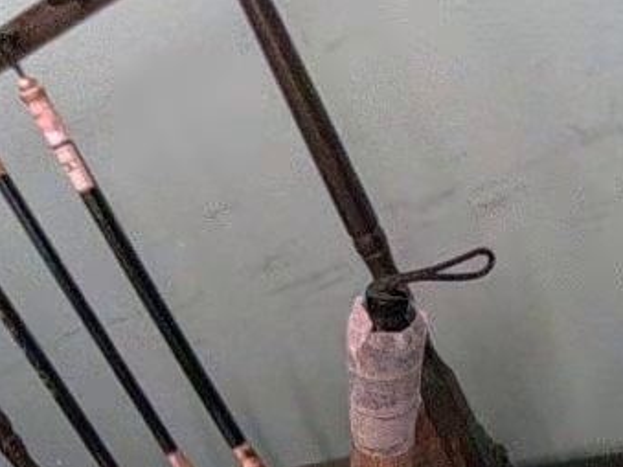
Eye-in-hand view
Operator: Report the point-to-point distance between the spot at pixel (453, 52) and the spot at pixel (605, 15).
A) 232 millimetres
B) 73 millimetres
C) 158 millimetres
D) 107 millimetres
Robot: B
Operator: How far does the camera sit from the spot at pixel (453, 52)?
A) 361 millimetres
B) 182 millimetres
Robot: A
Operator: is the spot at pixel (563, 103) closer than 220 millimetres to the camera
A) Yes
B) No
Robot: B
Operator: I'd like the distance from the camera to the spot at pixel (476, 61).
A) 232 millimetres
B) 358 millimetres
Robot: B
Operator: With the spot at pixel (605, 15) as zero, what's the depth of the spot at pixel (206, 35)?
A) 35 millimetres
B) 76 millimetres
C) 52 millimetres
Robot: B
